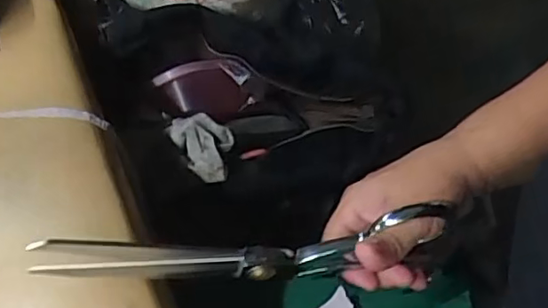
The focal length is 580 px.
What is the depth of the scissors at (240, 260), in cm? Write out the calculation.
Edges: (27, 250), (451, 210)
Actual span across the view: about 23.6 cm
Span in the image = sqrt((451 - 27)^2 + (250 - 210)^2) = 426 px
Distance = focal length * actual span / span in the image = 580 * 23.6 / 426 = 32.1 cm
